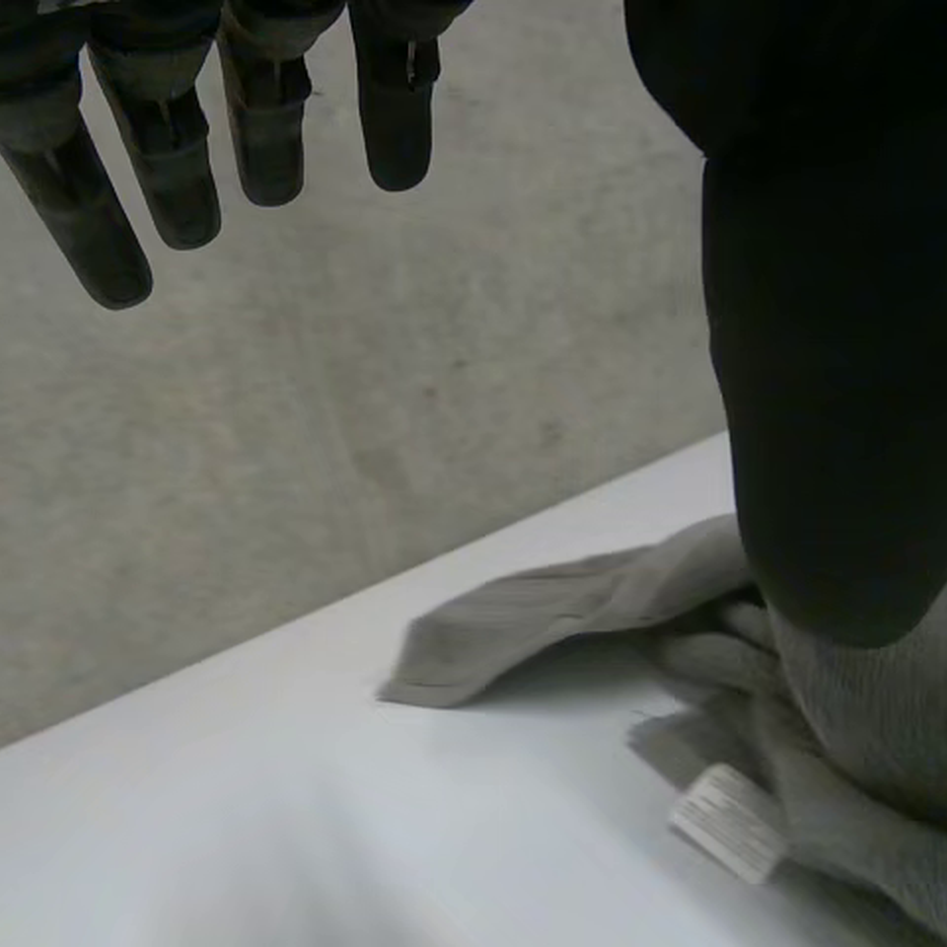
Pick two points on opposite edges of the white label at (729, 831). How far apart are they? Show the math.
Actual size ≈ 3.4 cm
Edge pixels: (710, 857), (761, 789)
Size in pixels = √((761 - 710)² + (857 - 789)²) = 85 px
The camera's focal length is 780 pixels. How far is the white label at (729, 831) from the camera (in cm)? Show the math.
Depth = focal length × actual size / size in pixels = 780 × 3.4 / 85 = 31.2 cm
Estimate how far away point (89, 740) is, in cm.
58.4
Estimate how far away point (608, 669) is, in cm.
45.4
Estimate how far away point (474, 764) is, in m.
0.410
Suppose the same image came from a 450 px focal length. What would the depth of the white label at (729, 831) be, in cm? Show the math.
Depth = focal length × actual size / size in pixels = 450 × 3.4 / 85 = 18.0 cm
